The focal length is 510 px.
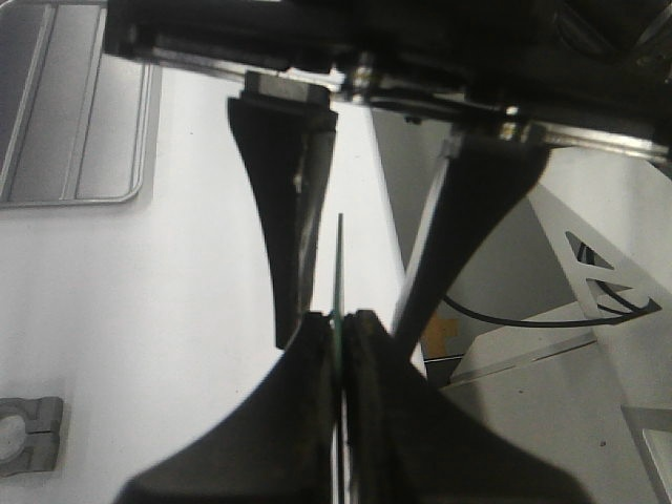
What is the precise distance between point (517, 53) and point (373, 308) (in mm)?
249

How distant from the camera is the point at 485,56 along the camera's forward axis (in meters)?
0.122

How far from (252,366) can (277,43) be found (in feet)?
0.775

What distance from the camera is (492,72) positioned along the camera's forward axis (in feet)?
0.411

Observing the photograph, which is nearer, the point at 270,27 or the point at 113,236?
the point at 270,27

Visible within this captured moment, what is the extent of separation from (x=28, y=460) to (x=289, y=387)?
0.260 metres

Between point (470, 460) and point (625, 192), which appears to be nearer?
point (470, 460)

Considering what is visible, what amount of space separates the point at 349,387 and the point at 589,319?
0.463 m

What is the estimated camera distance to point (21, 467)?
27.2 cm

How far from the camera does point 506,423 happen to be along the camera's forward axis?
691 mm

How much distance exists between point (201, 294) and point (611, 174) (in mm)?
351

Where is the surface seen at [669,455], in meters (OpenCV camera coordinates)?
(0.307, 0.209, 0.477)

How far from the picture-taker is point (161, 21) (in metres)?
0.128

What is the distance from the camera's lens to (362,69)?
5.12 inches

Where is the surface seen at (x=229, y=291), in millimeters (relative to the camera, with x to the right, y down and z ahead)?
(-72, 42, 346)

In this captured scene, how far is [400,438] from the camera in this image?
0.068 m

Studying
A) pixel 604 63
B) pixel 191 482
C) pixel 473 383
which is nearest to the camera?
pixel 191 482

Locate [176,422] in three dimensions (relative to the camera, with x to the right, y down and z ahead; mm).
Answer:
(-93, 112, 301)

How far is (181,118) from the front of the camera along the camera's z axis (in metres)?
0.418

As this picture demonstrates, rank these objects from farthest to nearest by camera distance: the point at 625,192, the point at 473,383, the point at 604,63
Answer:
the point at 473,383, the point at 625,192, the point at 604,63

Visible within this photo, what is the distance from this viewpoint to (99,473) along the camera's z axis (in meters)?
0.284

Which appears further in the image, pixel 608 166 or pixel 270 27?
pixel 608 166

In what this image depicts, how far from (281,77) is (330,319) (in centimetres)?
6.0
